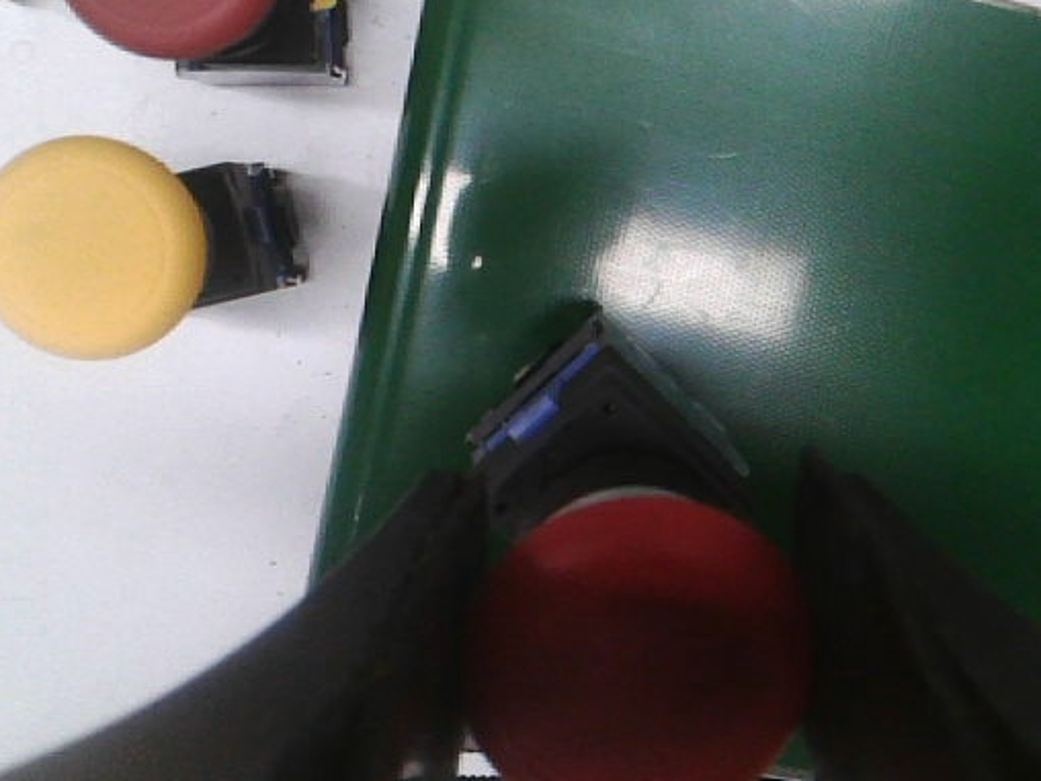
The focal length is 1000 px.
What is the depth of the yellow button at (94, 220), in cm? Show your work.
Actual size ≈ 3.7 cm
Opposite edges: (94, 138), (94, 357)
Size in pixels = 357 - 138 = 219 px
Distance = focal length * actual size / size in pixels = 1000 * 3.7 / 219 = 16.9 cm
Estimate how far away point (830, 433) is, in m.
0.190
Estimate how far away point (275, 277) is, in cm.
22.2
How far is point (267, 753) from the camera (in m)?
0.064
